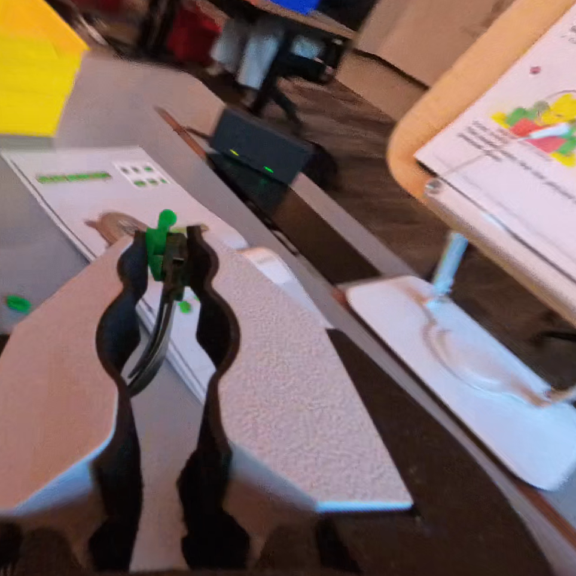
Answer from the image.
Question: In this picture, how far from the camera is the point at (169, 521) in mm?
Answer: 251 mm

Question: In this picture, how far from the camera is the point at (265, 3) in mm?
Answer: 2049 mm

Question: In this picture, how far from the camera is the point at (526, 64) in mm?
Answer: 432 mm

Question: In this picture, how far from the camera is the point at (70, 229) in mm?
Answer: 373 mm

